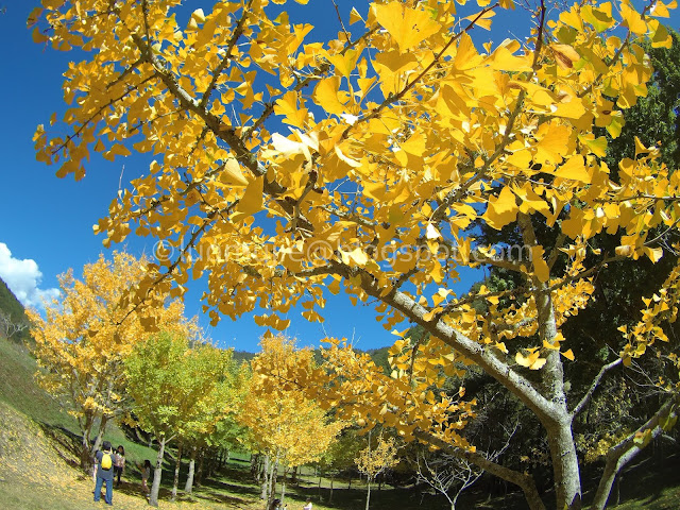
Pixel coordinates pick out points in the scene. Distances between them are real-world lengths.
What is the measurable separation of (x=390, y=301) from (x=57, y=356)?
16.3 meters

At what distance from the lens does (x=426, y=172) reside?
0.72m

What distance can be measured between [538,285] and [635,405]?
15.3 m

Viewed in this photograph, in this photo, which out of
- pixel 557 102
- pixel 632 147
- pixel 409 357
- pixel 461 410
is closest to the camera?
pixel 557 102

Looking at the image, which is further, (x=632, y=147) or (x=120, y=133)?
(x=632, y=147)

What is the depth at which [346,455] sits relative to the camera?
25.9 meters

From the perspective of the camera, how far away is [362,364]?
272 cm

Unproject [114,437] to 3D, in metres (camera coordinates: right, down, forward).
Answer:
(-13.11, 10.58, 24.36)

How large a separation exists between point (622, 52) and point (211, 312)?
1.87 meters

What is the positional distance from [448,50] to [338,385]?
1.87 meters

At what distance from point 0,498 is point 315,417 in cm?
1312

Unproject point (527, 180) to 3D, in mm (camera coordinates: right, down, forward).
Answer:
(390, -156, 871)

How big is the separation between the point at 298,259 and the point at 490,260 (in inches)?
60.3

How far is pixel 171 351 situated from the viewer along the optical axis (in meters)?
15.4

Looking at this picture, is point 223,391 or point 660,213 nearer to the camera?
point 660,213

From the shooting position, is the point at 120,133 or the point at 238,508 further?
the point at 238,508

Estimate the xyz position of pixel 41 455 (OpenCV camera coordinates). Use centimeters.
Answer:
(-955, 642, 1344)

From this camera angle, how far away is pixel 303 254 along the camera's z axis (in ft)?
2.72

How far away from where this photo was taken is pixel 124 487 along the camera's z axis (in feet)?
54.5

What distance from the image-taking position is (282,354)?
2039 cm

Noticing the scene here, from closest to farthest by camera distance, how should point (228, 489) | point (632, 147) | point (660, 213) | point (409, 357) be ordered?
point (660, 213), point (409, 357), point (632, 147), point (228, 489)

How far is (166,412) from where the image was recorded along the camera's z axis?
46.0ft

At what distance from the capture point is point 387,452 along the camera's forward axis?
22.2 meters
